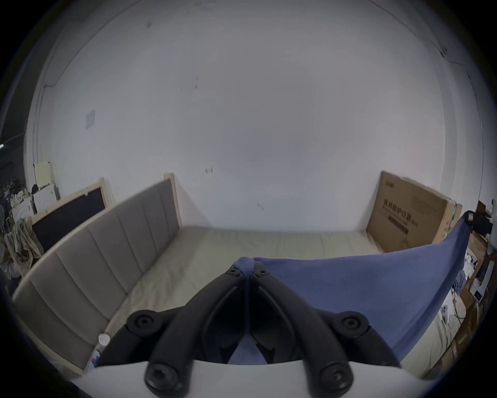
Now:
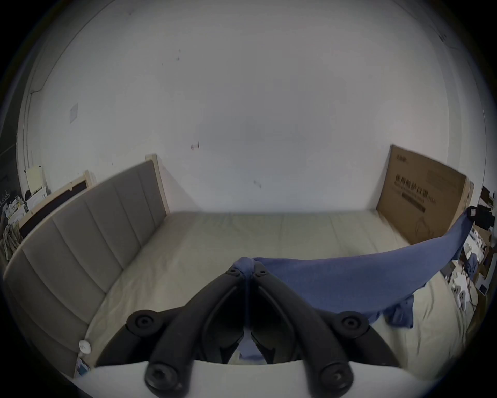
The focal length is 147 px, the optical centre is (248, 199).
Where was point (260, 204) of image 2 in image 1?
[263, 223]
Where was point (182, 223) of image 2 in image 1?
[194, 236]
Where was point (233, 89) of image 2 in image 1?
[246, 123]
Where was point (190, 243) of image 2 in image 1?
[203, 254]
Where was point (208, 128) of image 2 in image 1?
[222, 156]
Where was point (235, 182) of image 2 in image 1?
[242, 203]
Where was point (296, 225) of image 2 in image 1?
[292, 242]
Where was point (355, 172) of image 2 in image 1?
[347, 198]
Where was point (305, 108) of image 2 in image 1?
[306, 143]
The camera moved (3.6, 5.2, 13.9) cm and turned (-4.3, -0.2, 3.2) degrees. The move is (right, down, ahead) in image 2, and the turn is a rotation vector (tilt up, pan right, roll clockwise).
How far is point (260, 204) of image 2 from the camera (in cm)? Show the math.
Same point in image 1: (263, 223)
Lens distortion: small
Corrected for the turn = (263, 223) rotated by (4.3, 0.2, -3.2) degrees = (264, 211)
Parallax in y = 211 − 204 = 7 px, too small to triangulate
Depth by eye ≈ 86.2 cm
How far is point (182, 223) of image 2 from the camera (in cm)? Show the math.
Same point in image 1: (194, 236)
Lens distortion: too large to triangulate
Depth by eye ≈ 77.0 cm
